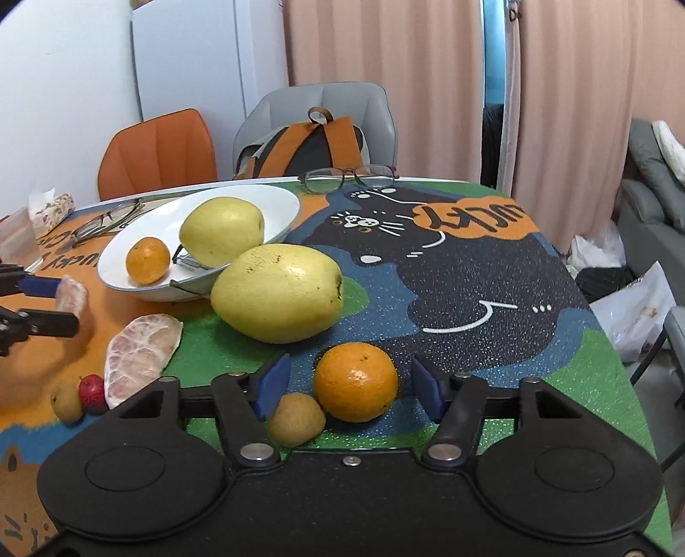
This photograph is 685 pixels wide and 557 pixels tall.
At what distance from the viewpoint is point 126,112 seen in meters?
0.91

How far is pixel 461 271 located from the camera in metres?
0.25

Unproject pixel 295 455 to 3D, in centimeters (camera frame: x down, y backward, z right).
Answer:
(3.4, -5.7, -1.1)

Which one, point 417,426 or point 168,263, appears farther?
point 168,263

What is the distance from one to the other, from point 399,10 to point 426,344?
5.009ft

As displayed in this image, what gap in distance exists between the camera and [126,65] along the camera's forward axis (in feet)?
2.69

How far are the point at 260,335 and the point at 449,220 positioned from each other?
0.797 feet

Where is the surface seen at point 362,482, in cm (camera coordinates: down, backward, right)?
(3.6, -4.9, 0.2)

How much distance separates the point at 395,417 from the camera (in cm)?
15.1

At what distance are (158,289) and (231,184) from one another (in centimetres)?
37.2

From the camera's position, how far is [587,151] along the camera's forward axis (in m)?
1.22

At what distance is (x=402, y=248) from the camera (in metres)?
0.29

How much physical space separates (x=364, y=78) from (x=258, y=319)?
146.0 cm

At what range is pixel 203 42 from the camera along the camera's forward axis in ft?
2.67

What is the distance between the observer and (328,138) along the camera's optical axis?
0.71 m

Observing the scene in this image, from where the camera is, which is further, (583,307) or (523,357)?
(583,307)

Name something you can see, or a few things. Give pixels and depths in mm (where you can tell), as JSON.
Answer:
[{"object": "mandarin", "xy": [355, 381], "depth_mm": 124}, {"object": "small yellow fruit", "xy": [66, 400]}, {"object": "strawberry", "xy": [91, 394], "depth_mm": 137}]

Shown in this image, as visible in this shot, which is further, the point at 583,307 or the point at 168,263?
the point at 168,263
